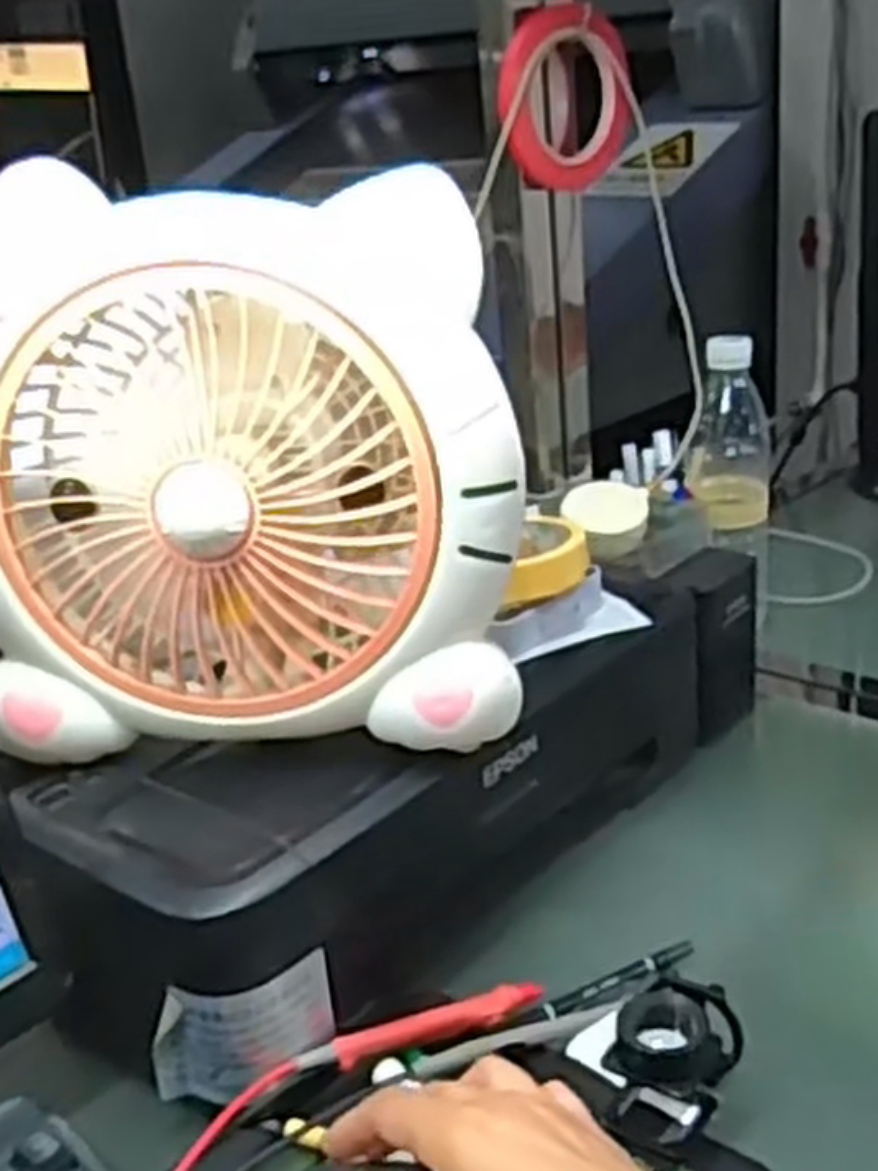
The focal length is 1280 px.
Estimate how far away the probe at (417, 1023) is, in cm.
59.6
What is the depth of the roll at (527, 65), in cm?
88.5
